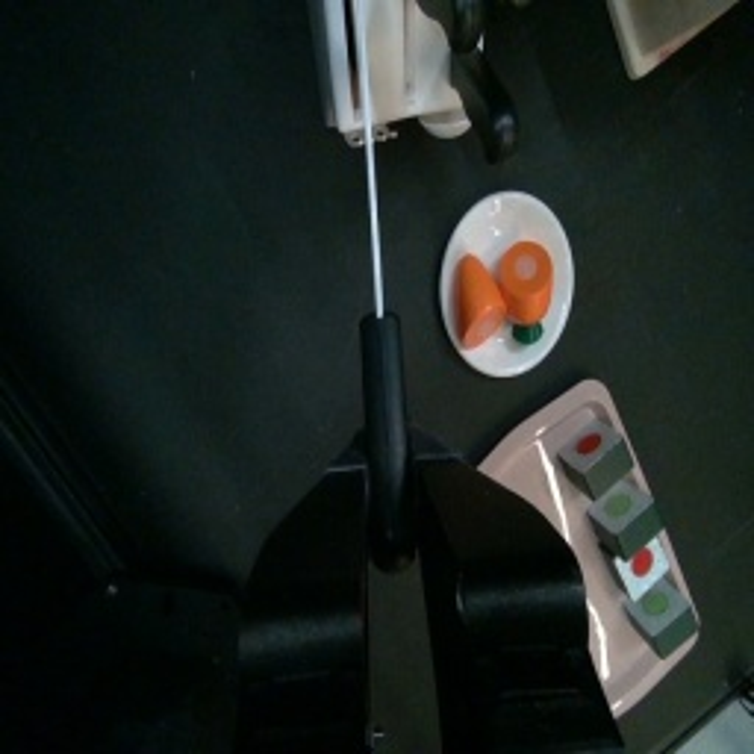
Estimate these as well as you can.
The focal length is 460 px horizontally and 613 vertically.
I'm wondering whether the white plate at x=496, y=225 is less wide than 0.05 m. no
